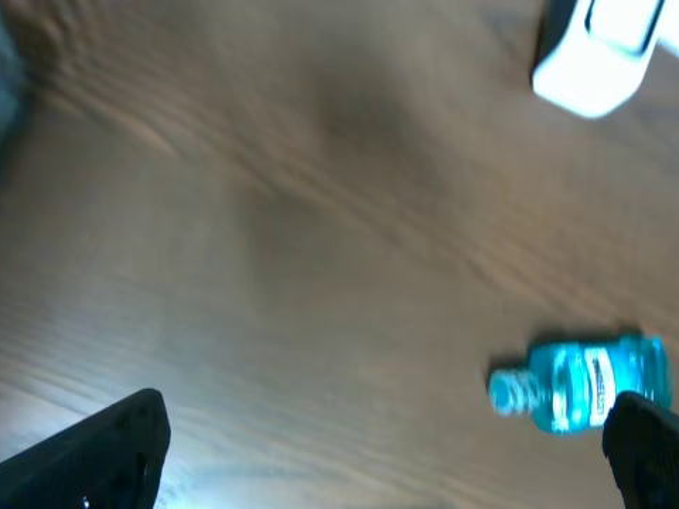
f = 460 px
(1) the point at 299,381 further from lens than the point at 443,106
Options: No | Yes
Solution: No
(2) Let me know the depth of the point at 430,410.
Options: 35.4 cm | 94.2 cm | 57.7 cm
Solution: 35.4 cm
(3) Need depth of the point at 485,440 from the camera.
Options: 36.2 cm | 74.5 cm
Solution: 36.2 cm
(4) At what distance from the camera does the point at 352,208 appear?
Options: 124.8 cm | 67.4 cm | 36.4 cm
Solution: 36.4 cm
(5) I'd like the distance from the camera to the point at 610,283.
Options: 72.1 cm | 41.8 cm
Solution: 41.8 cm
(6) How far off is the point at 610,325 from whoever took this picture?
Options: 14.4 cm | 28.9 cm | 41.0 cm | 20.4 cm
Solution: 41.0 cm
